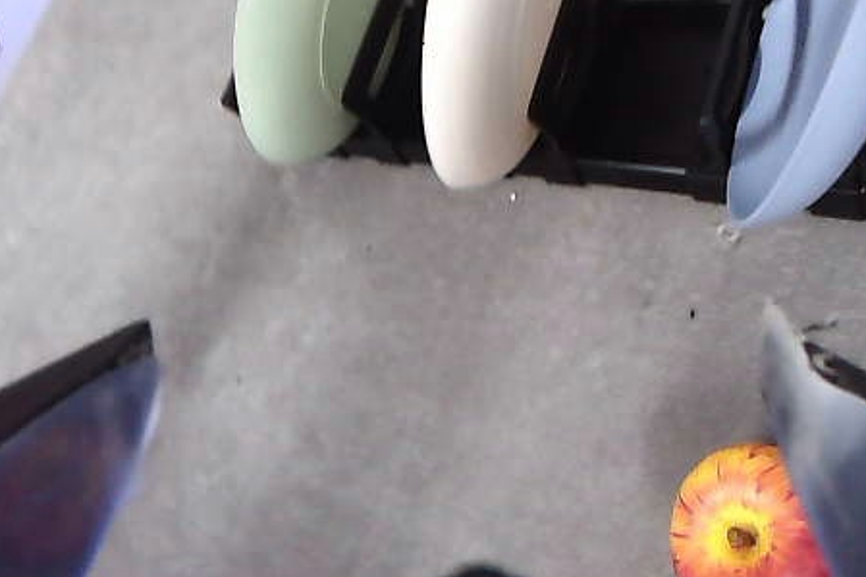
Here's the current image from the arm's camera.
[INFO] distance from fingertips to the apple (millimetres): 239
